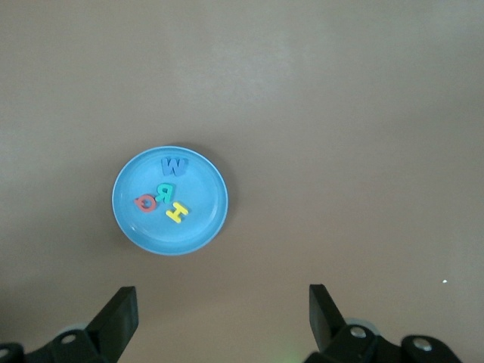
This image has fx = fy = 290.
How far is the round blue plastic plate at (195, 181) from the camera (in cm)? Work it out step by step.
True size ≈ 19.6 cm
Edge pixels: (113, 194), (227, 207)
Apparent size = sqrt((227 - 113)^2 + (207 - 194)^2) = 115 px
Distance = focal length * true size / apparent size = 290 * 19.6 / 115 = 49.4 cm
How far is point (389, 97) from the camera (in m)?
0.54
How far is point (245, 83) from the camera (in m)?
0.50
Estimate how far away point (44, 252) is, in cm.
52.4
